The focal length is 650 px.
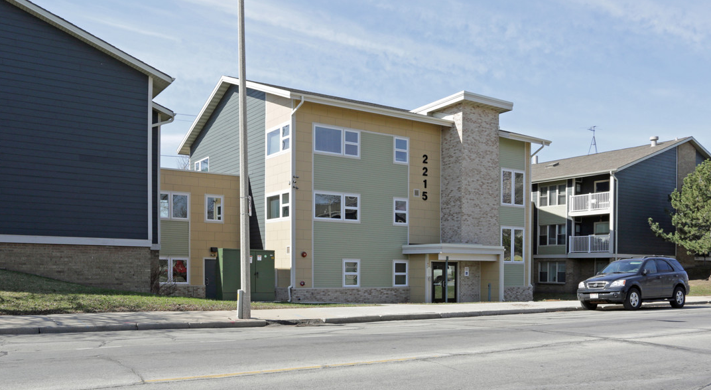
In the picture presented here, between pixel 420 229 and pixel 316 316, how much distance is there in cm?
1339

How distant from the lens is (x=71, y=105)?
2215 centimetres

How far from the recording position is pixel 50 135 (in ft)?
71.2

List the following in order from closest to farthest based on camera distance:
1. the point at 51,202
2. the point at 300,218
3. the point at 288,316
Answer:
the point at 288,316
the point at 51,202
the point at 300,218

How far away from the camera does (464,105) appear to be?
29.8m

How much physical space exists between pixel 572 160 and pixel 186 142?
87.2 ft

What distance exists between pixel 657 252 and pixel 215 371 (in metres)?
38.0

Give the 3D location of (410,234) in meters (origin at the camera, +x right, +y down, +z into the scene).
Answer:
(2.51, 1.80, 29.72)

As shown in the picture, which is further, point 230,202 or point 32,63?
point 230,202

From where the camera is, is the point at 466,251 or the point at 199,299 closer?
the point at 199,299

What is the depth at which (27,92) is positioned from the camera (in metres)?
21.4

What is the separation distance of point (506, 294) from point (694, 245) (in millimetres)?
12901

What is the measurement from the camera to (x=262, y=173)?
94.2ft

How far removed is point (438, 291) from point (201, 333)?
16743mm

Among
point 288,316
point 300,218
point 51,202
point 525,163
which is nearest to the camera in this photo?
point 288,316

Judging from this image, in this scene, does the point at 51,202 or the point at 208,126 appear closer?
the point at 51,202

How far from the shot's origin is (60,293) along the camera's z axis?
1805 cm

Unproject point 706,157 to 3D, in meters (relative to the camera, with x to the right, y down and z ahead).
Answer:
(23.57, -2.50, 43.75)

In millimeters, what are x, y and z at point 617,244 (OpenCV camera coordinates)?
(15188, 2844, 37987)

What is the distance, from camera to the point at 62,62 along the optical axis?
22140 mm

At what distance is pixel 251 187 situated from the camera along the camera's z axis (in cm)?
2955

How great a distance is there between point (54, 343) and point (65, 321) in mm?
3146

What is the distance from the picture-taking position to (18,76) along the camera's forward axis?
70.0 ft
